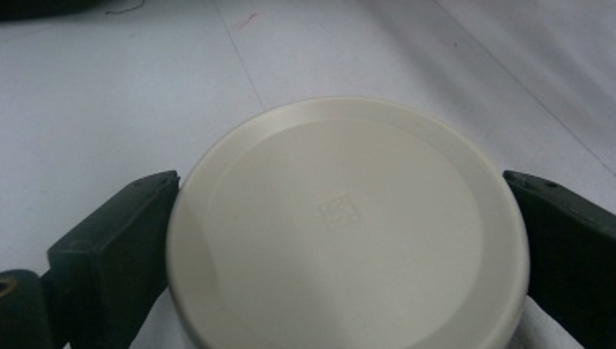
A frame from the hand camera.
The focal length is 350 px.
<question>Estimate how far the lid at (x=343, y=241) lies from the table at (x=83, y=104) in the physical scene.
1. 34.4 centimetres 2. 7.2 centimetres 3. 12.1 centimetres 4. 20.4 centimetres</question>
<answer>3.</answer>
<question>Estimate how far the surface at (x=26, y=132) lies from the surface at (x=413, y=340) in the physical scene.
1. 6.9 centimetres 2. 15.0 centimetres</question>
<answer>2.</answer>
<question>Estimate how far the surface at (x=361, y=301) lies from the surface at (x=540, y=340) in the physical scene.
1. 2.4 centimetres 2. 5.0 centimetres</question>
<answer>2.</answer>
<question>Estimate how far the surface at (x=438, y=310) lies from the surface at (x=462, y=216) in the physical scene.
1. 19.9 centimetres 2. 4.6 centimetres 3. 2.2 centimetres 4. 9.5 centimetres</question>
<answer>3.</answer>
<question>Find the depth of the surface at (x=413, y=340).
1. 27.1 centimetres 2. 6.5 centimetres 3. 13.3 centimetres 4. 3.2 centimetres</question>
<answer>2.</answer>
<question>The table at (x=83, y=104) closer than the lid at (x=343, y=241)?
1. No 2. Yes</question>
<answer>1.</answer>
